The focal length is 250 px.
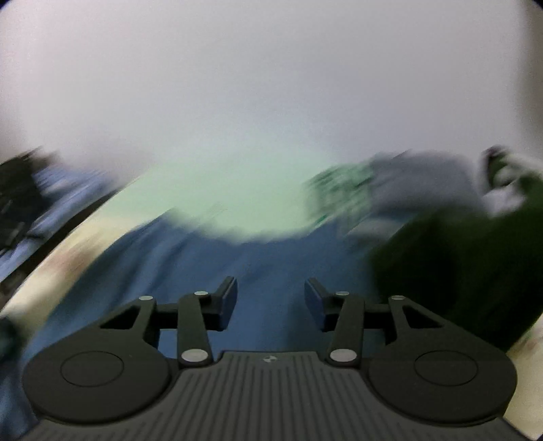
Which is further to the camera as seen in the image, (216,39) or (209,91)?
(209,91)

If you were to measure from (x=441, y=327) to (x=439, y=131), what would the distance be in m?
0.465

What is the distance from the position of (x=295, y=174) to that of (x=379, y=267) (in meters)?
0.315

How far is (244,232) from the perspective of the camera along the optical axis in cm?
36.9

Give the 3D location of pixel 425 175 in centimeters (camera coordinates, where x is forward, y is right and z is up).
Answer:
(28.0, 19.9, 5.7)

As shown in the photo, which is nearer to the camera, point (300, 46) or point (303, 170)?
point (300, 46)

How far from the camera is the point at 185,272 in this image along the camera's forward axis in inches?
11.27

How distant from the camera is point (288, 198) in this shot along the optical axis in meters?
0.441

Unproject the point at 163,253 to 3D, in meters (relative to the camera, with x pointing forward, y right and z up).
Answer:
(0.301, -0.138, -0.043)

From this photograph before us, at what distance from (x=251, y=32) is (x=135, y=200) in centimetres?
39.1

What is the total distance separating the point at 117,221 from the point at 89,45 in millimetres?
522

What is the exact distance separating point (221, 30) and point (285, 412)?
533mm

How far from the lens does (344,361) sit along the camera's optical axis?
54 mm

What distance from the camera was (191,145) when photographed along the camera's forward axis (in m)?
0.548

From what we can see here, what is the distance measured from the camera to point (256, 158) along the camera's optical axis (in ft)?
1.738

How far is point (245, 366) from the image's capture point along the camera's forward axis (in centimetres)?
5.3

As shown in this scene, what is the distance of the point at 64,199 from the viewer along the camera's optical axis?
0.480m

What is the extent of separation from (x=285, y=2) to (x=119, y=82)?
43.9 centimetres

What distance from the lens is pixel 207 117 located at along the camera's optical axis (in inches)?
19.65

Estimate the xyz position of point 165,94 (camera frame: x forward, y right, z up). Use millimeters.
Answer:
(485, -237, 282)

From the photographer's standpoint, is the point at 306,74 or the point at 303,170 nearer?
the point at 306,74
